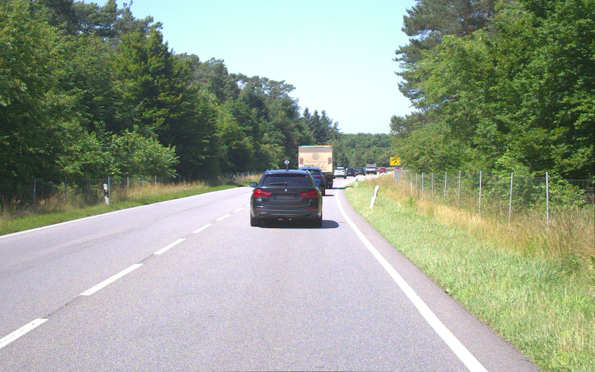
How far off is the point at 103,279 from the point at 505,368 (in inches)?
295

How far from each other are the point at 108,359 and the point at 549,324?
155 inches

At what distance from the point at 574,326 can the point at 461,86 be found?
33218 millimetres

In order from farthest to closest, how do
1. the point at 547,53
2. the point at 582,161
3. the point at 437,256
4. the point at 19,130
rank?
the point at 19,130, the point at 547,53, the point at 582,161, the point at 437,256

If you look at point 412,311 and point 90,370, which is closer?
point 90,370

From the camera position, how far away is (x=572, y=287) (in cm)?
1316

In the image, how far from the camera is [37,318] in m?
10.7

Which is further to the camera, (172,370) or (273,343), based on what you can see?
(273,343)

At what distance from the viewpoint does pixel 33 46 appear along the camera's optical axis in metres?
40.8

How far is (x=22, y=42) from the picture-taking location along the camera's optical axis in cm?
4122

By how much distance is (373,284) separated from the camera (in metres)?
14.1

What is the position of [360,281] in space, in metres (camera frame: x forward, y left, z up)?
(14.38, -0.88, -1.33)

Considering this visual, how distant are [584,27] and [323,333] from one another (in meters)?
28.1

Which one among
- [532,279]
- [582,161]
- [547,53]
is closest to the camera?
[532,279]

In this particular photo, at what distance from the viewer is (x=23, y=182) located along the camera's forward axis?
151ft

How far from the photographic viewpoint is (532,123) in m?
37.8

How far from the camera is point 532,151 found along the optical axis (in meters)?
36.8

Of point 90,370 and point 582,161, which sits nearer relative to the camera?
point 90,370

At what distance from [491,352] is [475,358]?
1.19 feet

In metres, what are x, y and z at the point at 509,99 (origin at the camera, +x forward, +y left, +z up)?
(41.95, -8.48, 3.25)

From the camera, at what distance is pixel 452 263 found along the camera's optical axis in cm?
1559

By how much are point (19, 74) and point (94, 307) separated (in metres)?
29.4

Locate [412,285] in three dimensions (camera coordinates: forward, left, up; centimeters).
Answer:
(1397, -155, -135)
